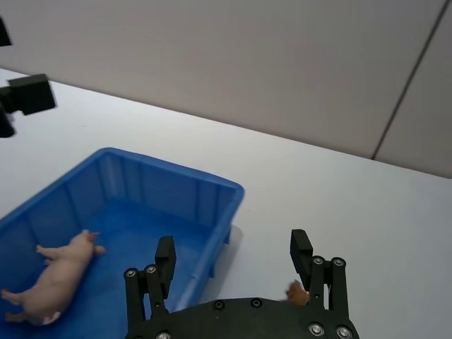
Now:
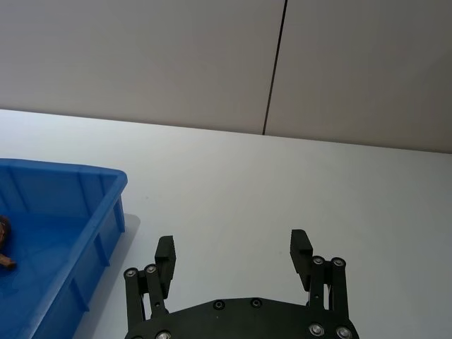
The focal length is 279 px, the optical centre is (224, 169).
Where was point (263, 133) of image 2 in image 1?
[373, 157]
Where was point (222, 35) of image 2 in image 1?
[351, 50]
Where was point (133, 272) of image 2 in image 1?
on the gripper
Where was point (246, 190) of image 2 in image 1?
[354, 222]
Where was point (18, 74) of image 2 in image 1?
[144, 70]
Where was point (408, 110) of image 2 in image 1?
out of view
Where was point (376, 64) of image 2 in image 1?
out of view
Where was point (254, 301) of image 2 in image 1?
on the gripper
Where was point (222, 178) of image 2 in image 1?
[328, 203]
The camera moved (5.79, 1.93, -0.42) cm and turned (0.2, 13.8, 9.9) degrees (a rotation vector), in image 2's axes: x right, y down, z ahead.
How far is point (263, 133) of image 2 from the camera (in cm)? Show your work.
Match in image 1: (373, 157)
Lens distortion: small
Corrected for the turn = (373, 157) rotated by (-0.2, -13.8, -9.9) degrees = (292, 141)
Disparity in x = 292 - 263 = 29 px
Pixels from centre = 292 - 224 = 68 px
Depth = (focal length * move right - pixels from centre * move ahead) / disparity = (279 * 5.79 - 68 * (-0.42)) / 29 = (1615.41 - (-28.56)) / 29 = 1643.97 / 29 = 56.7 cm
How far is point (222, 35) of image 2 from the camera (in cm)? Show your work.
Match in image 1: (351, 50)
Lens distortion: small
Corrected for the turn = (351, 50) rotated by (-0.2, -13.8, -9.9) degrees = (257, 46)
Disparity in x = 257 - 222 = 35 px
Pixels from centre = 257 - 224 = 33 px
Depth = (focal length * move right - pixels from centre * move ahead) / disparity = (279 * 5.79 - 33 * (-0.42)) / 35 = (1615.41 - (-13.86)) / 35 = 1629.27 / 35 = 46.6 cm
